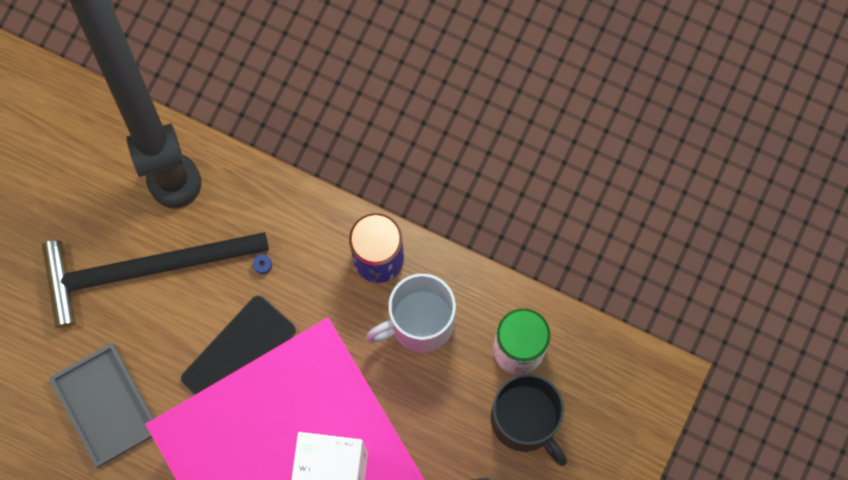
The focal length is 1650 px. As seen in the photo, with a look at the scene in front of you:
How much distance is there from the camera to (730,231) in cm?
301.9

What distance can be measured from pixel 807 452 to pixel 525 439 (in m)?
1.010

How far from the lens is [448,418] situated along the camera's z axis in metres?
2.106

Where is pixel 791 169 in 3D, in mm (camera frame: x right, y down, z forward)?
(678, -130, 3044)

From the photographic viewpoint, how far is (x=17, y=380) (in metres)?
2.120

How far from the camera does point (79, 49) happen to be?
3.102 meters

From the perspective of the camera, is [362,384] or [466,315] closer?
[362,384]

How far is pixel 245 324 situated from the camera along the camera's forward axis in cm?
212.5

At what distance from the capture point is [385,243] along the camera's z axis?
2031 mm

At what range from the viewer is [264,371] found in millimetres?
1888

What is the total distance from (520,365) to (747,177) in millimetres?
1148

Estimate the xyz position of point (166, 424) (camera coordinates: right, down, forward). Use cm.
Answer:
(-29.3, 21.0, 187.6)

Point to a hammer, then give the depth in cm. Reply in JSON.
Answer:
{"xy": [132, 268], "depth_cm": 212.5}

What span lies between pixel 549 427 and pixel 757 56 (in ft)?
4.074

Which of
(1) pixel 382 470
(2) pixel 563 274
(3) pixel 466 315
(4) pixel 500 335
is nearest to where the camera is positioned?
(1) pixel 382 470

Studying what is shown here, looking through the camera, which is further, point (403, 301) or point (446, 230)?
point (446, 230)

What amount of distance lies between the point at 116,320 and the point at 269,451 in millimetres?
374

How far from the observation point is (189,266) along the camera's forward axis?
213.6 centimetres

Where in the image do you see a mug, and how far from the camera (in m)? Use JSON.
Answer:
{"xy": [528, 415], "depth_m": 2.102}
